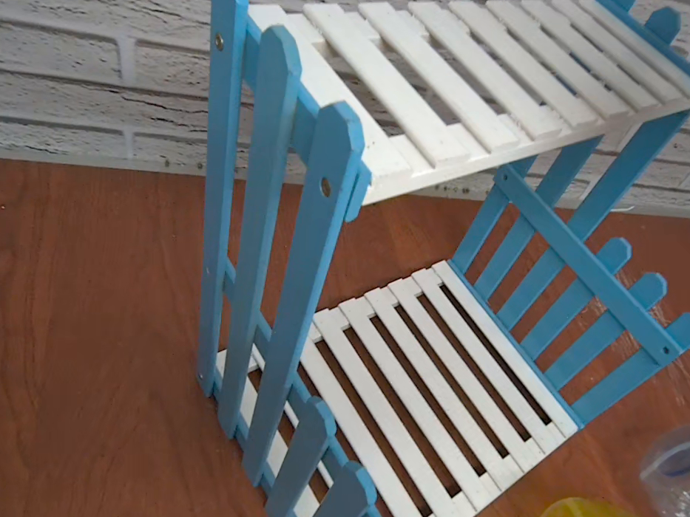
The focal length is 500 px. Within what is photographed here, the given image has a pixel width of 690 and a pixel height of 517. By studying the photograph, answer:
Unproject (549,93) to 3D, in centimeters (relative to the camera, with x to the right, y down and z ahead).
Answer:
(10.2, -7.6, 25.4)

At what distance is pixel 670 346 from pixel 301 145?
0.339m

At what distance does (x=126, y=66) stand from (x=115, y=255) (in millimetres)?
172

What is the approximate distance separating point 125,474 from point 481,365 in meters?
0.321

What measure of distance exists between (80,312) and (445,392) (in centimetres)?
32.0

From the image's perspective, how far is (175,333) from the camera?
434 mm

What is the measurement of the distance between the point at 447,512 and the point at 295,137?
308 mm

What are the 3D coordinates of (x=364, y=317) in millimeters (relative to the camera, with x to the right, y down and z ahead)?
(20, 56, 474)

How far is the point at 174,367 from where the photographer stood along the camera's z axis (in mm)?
414

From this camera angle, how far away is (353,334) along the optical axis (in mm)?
470

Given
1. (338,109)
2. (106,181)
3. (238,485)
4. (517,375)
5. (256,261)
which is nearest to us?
(338,109)

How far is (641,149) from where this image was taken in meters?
0.365

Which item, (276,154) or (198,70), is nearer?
(276,154)

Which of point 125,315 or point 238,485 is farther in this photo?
point 125,315

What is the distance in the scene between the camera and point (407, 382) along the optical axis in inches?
17.35

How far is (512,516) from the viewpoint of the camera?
15.84 inches

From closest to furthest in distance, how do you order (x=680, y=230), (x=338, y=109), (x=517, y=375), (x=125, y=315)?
(x=338, y=109), (x=125, y=315), (x=517, y=375), (x=680, y=230)

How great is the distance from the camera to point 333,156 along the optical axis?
0.566 feet

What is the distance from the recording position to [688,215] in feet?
2.732

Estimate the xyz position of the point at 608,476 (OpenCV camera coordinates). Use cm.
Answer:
(25.9, 20.0, 45.5)

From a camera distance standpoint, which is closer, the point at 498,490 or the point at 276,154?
the point at 276,154

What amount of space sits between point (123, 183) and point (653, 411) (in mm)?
609

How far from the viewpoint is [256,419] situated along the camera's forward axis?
311mm
